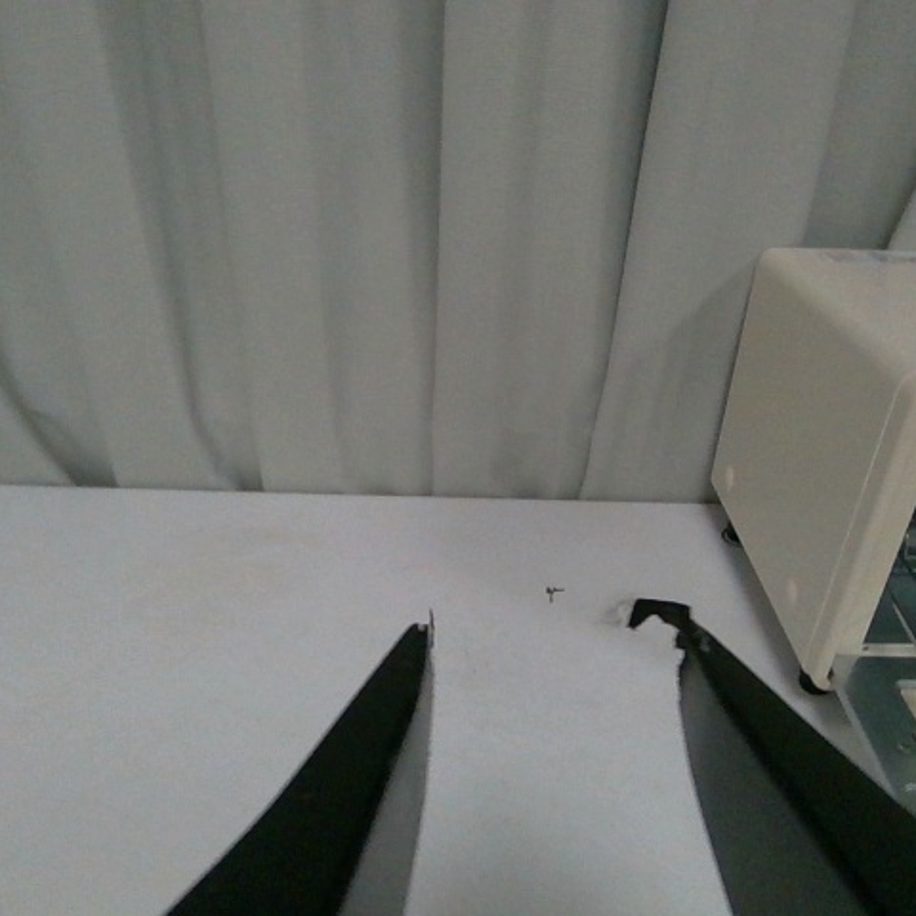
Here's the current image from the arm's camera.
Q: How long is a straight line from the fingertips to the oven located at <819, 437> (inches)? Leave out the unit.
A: 13.9
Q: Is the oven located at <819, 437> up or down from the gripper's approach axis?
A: down
